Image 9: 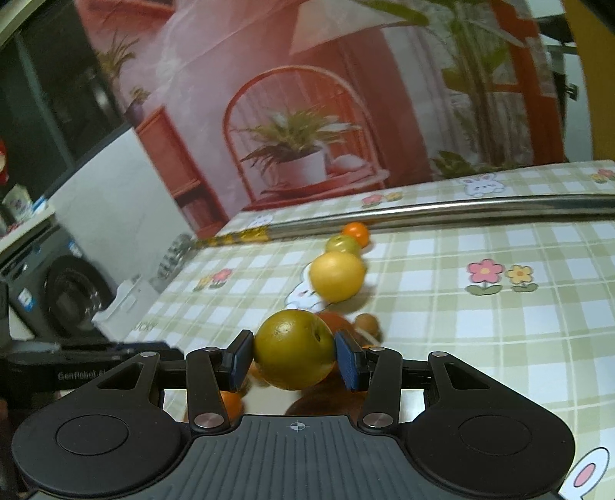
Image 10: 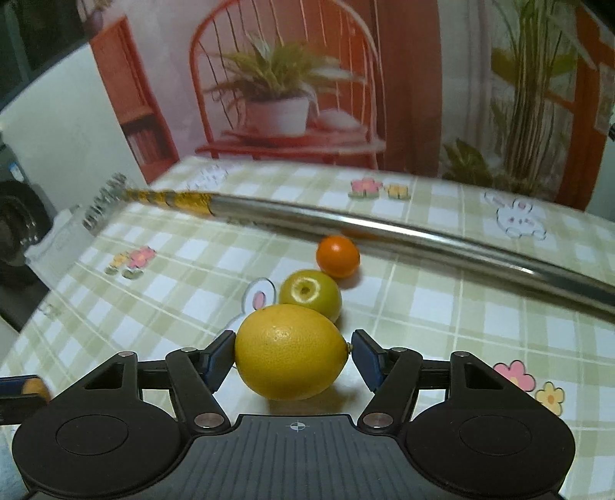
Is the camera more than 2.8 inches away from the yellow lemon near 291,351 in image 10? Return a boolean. True
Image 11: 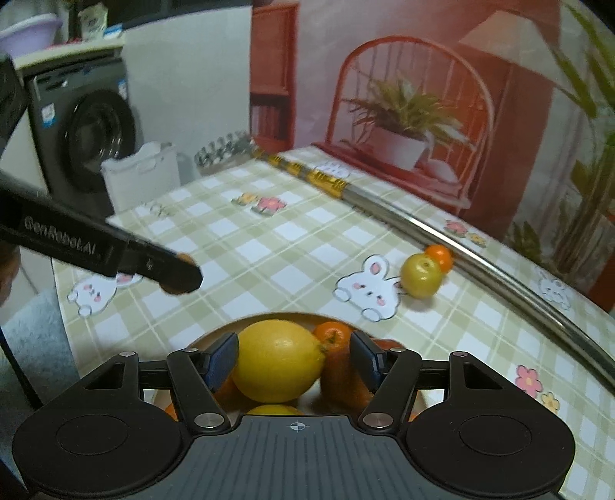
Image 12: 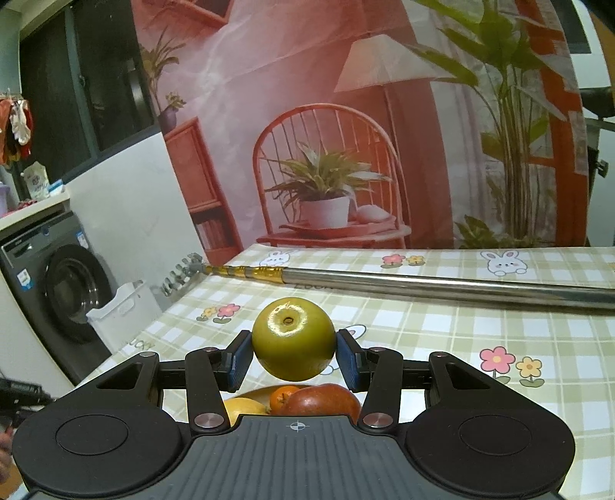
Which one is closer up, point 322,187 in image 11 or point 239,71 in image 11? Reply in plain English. I'd say point 322,187 in image 11.
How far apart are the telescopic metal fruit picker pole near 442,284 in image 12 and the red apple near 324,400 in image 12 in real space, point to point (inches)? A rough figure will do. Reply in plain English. Straight line: 9 inches.
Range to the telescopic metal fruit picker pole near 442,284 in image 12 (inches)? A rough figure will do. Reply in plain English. It's about 14 inches away.
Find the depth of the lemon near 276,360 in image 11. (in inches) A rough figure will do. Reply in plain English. 5 inches, roughly.
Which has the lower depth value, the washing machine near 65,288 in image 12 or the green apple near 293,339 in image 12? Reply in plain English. Closer: the green apple
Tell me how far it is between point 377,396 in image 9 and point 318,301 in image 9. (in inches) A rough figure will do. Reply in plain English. About 11 inches.
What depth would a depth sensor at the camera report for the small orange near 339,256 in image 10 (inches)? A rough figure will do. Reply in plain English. Roughly 9 inches.
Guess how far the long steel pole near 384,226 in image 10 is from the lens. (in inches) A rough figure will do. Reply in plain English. It's 10 inches away.
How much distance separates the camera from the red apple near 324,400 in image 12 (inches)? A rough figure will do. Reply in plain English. 8 inches.
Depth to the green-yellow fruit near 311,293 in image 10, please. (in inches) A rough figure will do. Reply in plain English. 8 inches, roughly.
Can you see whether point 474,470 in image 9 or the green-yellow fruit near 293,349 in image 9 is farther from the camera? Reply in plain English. Looks like the green-yellow fruit near 293,349 in image 9.
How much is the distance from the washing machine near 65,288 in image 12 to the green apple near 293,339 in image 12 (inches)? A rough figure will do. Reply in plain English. Best guess: 61 inches.
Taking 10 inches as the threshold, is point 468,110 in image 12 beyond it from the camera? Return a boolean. True
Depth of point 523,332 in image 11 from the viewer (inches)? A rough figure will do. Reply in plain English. Estimated at 10 inches.
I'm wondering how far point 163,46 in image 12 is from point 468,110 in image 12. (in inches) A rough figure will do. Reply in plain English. Around 38 inches, point to point.
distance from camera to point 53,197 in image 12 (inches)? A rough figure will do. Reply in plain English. Approximately 44 inches.
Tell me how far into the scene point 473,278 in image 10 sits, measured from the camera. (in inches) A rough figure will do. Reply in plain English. 9 inches, roughly.
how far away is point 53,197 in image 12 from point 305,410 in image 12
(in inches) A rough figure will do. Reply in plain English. ~66 inches
